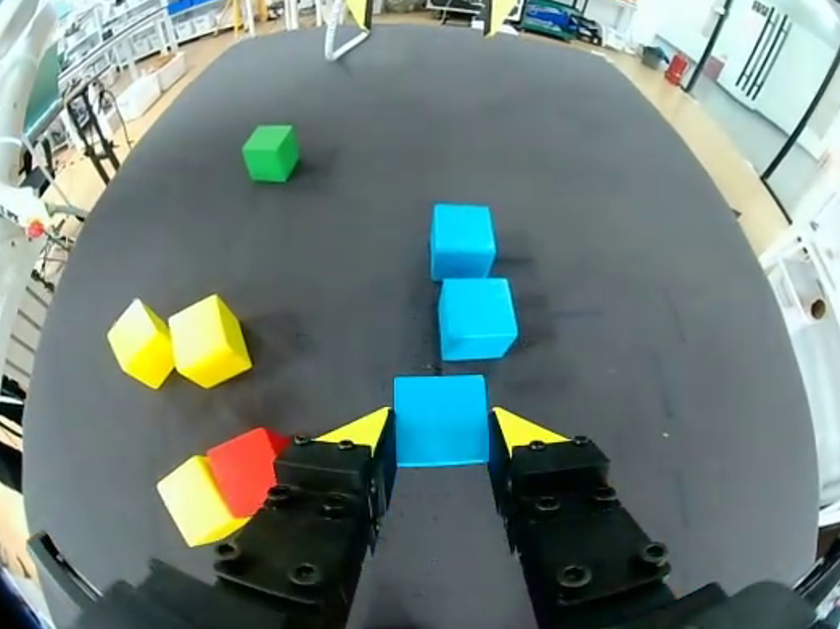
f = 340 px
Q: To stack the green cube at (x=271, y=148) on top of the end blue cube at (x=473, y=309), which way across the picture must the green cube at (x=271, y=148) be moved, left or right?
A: right
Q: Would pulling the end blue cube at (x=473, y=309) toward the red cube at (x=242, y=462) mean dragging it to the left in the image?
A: yes
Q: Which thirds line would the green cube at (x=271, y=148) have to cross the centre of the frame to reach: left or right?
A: right
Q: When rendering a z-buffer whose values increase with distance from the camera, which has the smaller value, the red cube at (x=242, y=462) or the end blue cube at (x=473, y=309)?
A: the red cube
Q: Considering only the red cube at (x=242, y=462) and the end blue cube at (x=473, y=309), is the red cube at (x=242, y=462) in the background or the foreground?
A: the foreground
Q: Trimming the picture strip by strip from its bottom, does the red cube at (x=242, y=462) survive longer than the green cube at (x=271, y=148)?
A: no
